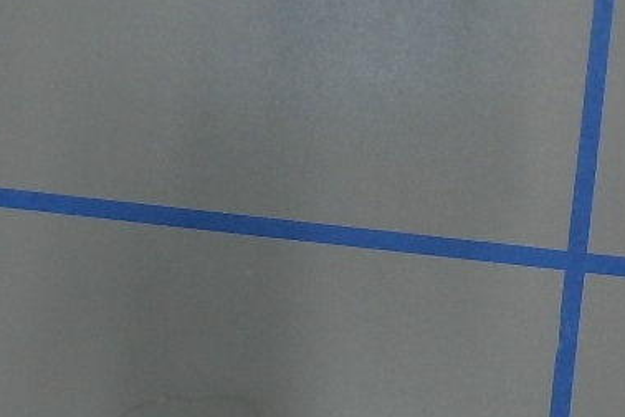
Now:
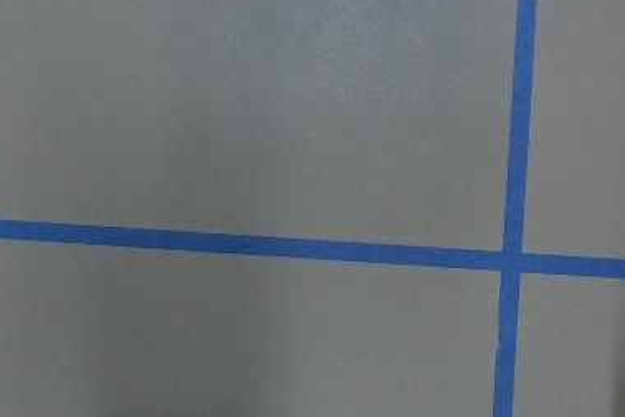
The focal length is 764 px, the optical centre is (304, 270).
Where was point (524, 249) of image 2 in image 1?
[590, 249]
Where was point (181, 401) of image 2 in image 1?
[239, 383]
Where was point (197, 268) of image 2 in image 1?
[261, 253]
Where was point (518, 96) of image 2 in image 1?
[590, 96]
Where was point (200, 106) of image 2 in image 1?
[272, 92]
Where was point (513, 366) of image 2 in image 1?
[573, 366]
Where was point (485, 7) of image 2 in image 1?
[561, 6]
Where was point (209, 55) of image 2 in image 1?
[283, 42]
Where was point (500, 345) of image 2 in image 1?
[560, 344]
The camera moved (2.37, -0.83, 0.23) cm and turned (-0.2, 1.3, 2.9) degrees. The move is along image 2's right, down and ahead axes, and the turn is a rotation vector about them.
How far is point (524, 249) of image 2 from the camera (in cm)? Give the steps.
Match in image 1: (590, 249)
Lens distortion: small
With the camera's turn undone = (590, 249) rotated by (0.2, -1.3, -2.9) degrees = (569, 233)
Parallax in x = 569 - 524 = 45 px
Pixels from centre = 569 - 304 = 265 px
Depth = (focal length * move right - pixels from centre * move ahead) / parallax = (764 * 2.37 - 265 * 0.23) / 45 = (1810.68 - 60.95) / 45 = 1749.73 / 45 = 38.9 cm
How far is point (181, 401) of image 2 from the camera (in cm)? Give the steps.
Match in image 1: (239, 383)
Lens distortion: small
With the camera's turn undone = (239, 383) rotated by (0.2, -1.3, -2.9) degrees = (227, 384)
Parallax in x = 227 - 181 = 46 px
Pixels from centre = 227 - 304 = -77 px
Depth = (focal length * move right - pixels from centre * move ahead) / parallax = (764 * 2.37 - (-77) * 0.23) / 46 = (1810.68 - (-17.71)) / 46 = 1828.39 / 46 = 39.7 cm
